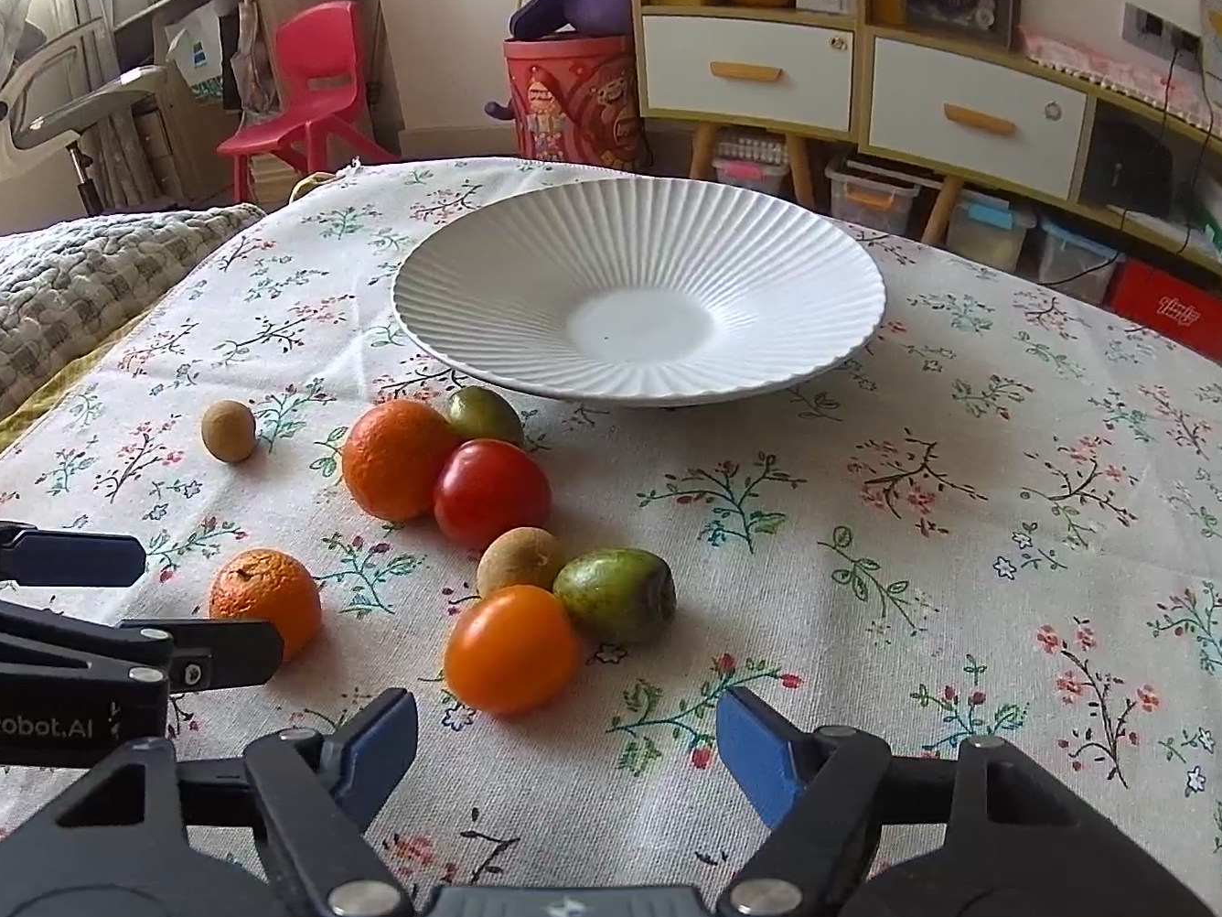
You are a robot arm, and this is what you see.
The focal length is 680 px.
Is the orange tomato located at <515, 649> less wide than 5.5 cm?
Yes.

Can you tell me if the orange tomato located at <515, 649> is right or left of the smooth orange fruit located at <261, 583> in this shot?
right

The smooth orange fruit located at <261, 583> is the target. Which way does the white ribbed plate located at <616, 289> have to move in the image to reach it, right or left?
left

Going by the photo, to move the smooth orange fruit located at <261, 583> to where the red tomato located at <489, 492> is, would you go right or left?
right

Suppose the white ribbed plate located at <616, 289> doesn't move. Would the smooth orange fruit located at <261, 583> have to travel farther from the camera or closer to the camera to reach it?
farther

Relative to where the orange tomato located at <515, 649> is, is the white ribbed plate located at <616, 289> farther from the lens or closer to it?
farther

